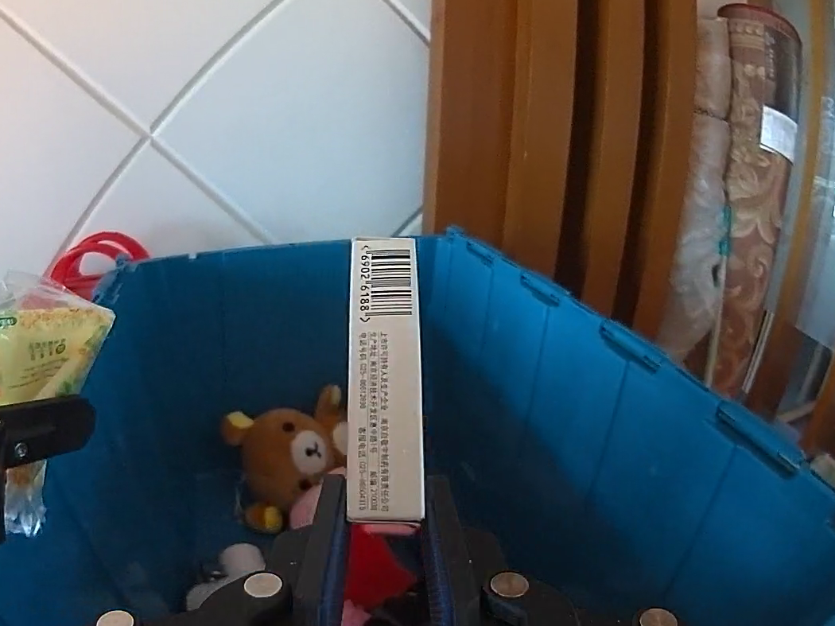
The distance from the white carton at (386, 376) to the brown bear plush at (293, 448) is 0.414 m.
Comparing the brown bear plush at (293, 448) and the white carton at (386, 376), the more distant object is the brown bear plush.
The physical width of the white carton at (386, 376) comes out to 0.016 m.
